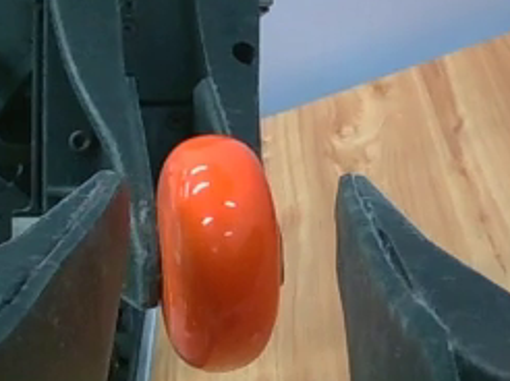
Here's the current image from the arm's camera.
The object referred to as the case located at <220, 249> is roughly 0.048 metres long.
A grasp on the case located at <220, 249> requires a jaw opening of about 0.024 metres.
